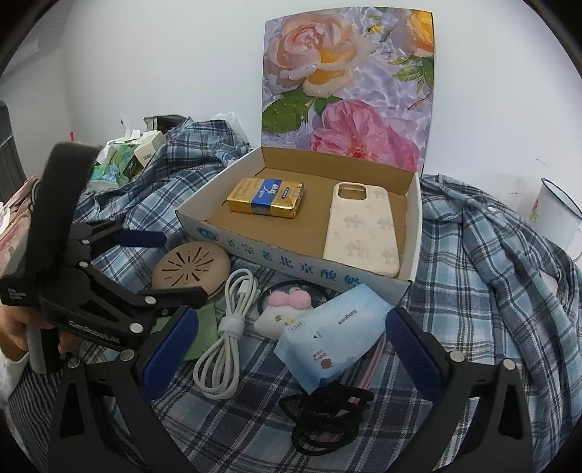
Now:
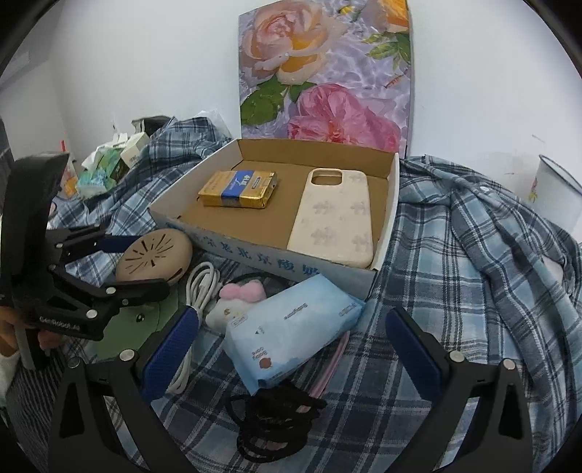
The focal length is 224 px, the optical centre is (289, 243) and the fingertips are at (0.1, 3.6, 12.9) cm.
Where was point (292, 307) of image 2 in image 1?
[344, 313]
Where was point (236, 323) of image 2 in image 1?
[294, 329]
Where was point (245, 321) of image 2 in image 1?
[302, 327]
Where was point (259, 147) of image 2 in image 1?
[283, 157]
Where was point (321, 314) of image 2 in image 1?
[368, 319]
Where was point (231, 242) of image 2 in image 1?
[270, 250]
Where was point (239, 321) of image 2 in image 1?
[296, 327]
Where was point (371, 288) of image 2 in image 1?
[402, 297]
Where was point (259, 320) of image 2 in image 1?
[316, 325]
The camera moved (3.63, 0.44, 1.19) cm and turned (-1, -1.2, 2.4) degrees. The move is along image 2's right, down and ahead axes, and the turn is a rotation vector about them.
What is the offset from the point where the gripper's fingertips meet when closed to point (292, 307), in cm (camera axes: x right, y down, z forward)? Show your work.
Same point in image 1: (344, 313)
Lens distortion: small
Corrected for the turn = (344, 313) rotated by (1, 1.2, -2.4) degrees = (352, 307)
Parallax in x = 352 - 292 = 60 px
Pixels from centre = 352 - 289 = 63 px
Depth = (focal length × move right - pixels from centre × move ahead) / parallax = (224 × 3.63 - 63 × 1.19) / 60 = (813.12 - 74.97) / 60 = 738.15 / 60 = 12.3 cm
Right of the camera = (x - centre x) × depth / focal length = (292 - 289) × 12.3 / 224 = 0.2 cm
Down from the camera = (y - centre y) × depth / focal length = (307 - 243) × 12.3 / 224 = 3.5 cm
From the fingertips = (right, down, depth) - fingertips = (0.2, 3.5, 12.3) - (0.1, 3.6, 12.9) = (0.1, -0.1, -0.6) cm
Between the fingers? yes
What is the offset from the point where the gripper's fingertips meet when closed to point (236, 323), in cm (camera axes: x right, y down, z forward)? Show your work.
Same point in image 1: (294, 329)
Lens distortion: small
Corrected for the turn = (294, 329) rotated by (1, 1.2, -2.4) degrees = (302, 324)
Parallax in x = 302 - 236 = 66 px
Pixels from centre = 302 - 289 = 13 px
Depth = (focal length × move right - pixels from centre × move ahead) / parallax = (224 × 3.63 - 13 × 1.19) / 66 = (813.12 - 15.47) / 66 = 797.65 / 66 = 12.1 cm
Right of the camera ≈ -3.0 cm
Down from the camera ≈ 4.6 cm
From the fingertips = (right, down, depth) - fingertips = (-3.0, 4.6, 12.1) - (0.1, 3.6, 12.9) = (-3.1, 1.0, -0.8) cm
Between the fingers? maybe
